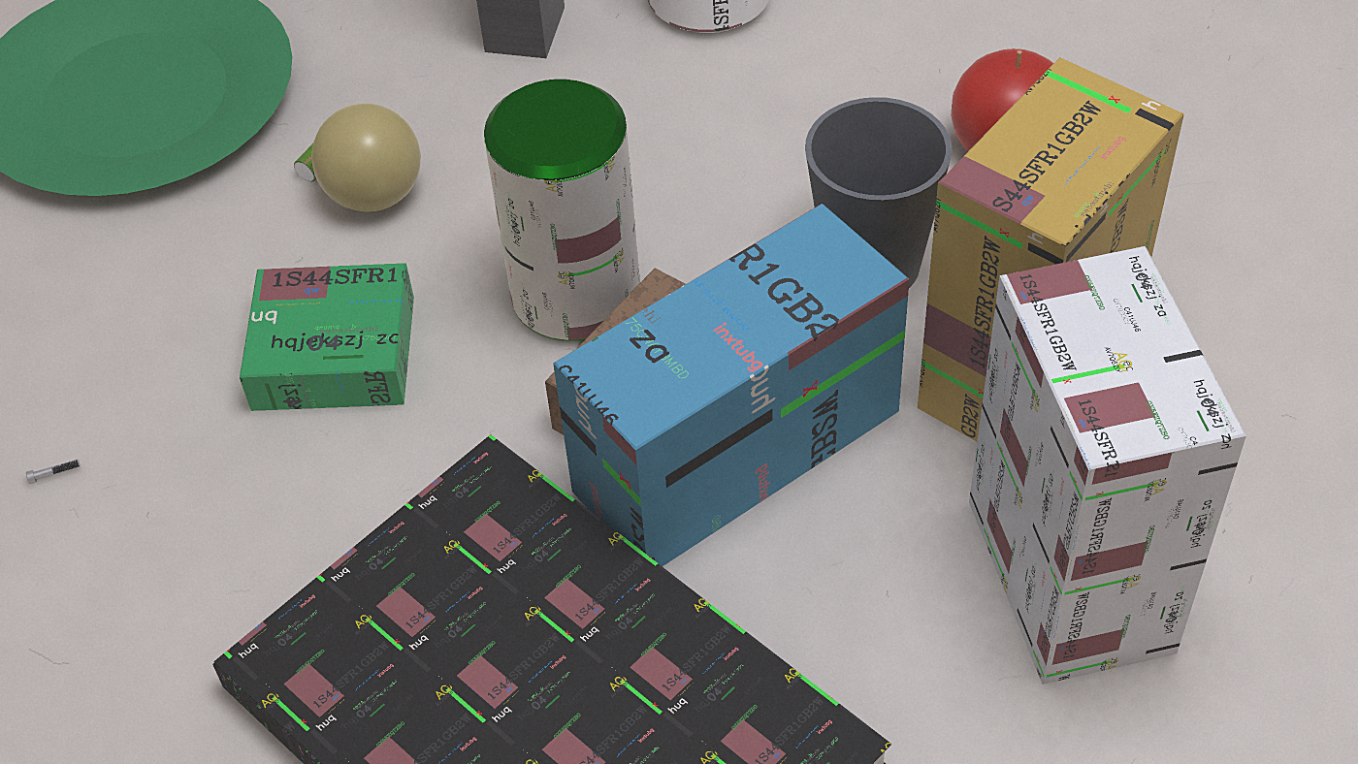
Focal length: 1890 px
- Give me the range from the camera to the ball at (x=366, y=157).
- 0.966 meters.
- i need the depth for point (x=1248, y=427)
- 0.895 meters.
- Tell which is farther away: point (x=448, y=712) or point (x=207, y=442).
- Point (x=207, y=442).
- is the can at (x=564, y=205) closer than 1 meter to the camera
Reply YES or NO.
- YES.
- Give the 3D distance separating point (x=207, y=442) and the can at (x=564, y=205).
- 0.214 meters.
